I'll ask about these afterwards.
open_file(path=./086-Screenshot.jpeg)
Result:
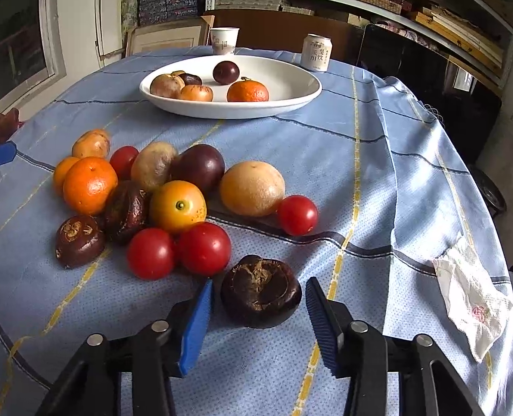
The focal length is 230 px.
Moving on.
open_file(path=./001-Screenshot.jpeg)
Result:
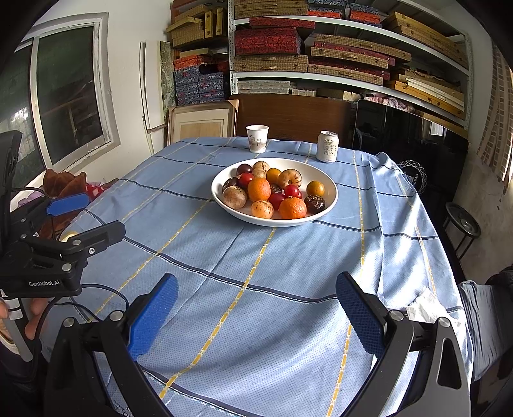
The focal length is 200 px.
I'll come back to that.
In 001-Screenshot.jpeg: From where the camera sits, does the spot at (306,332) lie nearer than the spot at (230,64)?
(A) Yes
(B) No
A
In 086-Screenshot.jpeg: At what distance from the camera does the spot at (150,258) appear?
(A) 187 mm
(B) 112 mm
B
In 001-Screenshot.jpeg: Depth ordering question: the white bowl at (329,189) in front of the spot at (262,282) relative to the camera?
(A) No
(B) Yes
A
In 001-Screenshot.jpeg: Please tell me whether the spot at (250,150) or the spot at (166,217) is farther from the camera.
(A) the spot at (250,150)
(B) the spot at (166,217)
A
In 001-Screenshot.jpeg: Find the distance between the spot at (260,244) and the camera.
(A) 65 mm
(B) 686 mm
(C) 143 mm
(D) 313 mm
D
